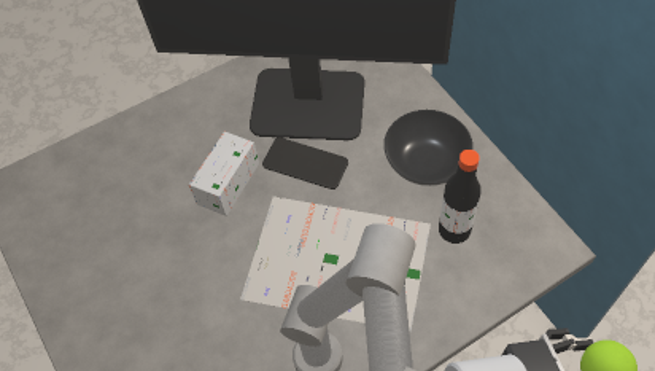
Depth to the bottle at <460, 199>, please. Use metres.
Answer: around 1.12 meters
Depth to the phone at <306, 163>, please. Use metres.
Answer: around 1.34 meters
Depth to the bowl at <426, 147>, please. Use metres.
Answer: around 1.35 meters
Depth to the spot at <485, 105>, please. Use metres.
Answer: around 1.80 meters
